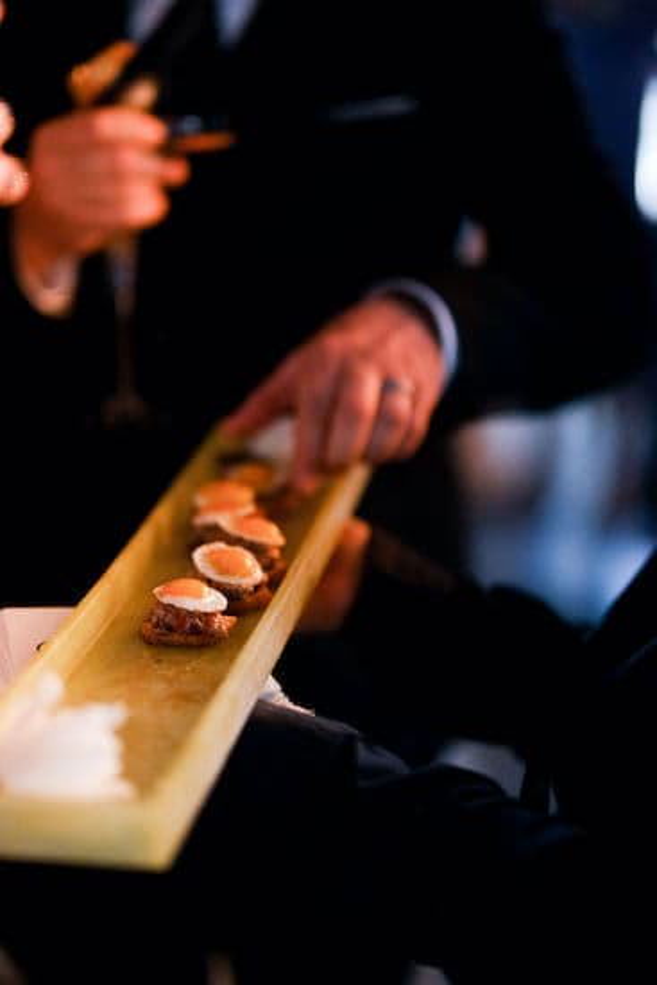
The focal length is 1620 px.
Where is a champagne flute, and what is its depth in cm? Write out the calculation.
Pixel: (126, 244)
Opposite edges: (126, 423), (136, 47)
Apparent size = √((136 - 126)² + (423 - 47)²) = 376 px
Real size ≈ 23.4 cm
Depth = focal length × real size / apparent size = 1620 × 23.4 / 376 = 100.8 cm
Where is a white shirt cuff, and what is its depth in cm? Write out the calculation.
Pixel: (432, 310)
Opposite edges: (400, 278), (457, 364)
Apparent size = √((457 - 400)² + (364 - 278)²) = 103 px
Real size ≈ 6.4 cm
Depth = focal length × real size / apparent size = 1620 × 6.4 / 103 = 100.7 cm
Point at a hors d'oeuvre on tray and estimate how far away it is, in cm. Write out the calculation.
Pixel: (187, 615)
Opposite edges: (142, 622), (235, 616)
Apparent size = √((235 - 142)² + (622 - 616)²) = 93 px
Real size ≈ 4.1 cm
Depth = focal length × real size / apparent size = 1620 × 4.1 / 93 = 71.4 cm
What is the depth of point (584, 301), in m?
1.113
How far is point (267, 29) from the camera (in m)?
1.123
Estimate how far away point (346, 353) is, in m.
0.897
